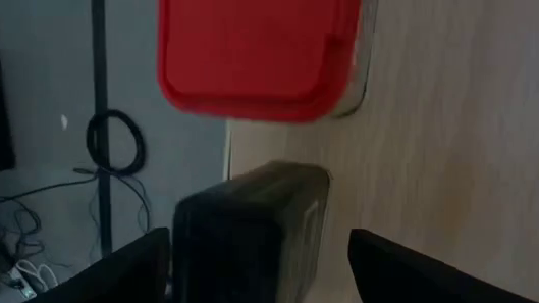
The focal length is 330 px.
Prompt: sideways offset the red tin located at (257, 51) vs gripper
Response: 0.5 cm to the left.

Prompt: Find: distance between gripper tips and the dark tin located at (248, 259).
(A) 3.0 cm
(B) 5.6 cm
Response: A

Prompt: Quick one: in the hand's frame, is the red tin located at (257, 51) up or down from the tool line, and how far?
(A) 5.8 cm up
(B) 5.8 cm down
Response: A

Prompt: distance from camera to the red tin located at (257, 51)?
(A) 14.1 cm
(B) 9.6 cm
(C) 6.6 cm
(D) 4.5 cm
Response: C

